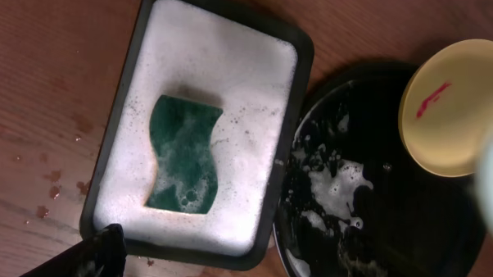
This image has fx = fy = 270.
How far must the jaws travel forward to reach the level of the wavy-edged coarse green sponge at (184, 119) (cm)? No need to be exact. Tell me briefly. Close to 19 centimetres.
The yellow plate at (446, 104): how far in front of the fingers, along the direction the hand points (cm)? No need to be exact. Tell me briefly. 29 centimetres along the approach axis.
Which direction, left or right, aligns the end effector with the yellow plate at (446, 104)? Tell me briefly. Confirmed: right.
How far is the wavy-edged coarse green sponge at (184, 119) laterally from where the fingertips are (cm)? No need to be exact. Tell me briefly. It's 5 centimetres to the left.
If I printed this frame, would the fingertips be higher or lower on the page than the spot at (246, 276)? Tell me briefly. In the frame, the fingertips appear higher than the spot at (246, 276).
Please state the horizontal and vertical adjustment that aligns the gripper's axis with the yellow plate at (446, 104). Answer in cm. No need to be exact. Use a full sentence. Move the gripper 30 centimetres to the right and 4 centimetres down.
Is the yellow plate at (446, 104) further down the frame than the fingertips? No.
